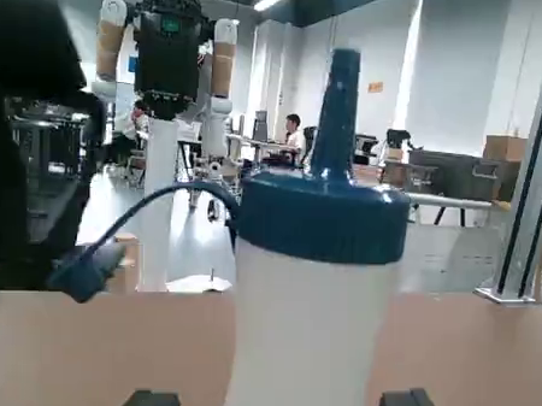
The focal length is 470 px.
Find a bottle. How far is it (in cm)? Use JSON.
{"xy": [298, 319], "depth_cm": 12.4}
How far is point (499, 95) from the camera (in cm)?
448.4
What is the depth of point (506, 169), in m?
2.533
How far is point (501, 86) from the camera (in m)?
4.460
